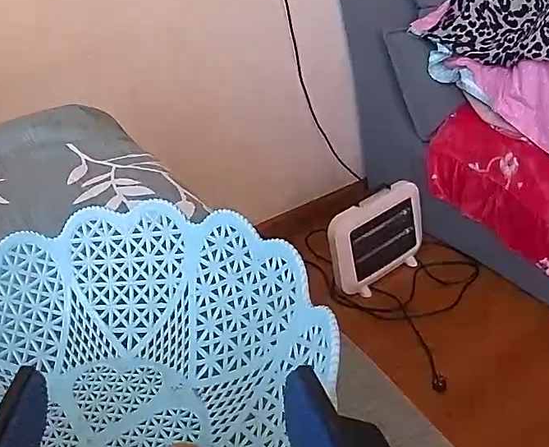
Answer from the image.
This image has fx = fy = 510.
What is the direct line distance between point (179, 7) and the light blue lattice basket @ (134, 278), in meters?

1.152 meters.

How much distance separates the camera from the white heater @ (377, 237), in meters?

1.349 meters.

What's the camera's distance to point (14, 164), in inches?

19.3 inches.

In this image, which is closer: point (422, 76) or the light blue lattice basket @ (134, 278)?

The light blue lattice basket @ (134, 278).

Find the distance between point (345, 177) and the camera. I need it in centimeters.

171.3 centimeters.

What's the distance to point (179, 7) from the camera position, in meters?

1.222 meters.

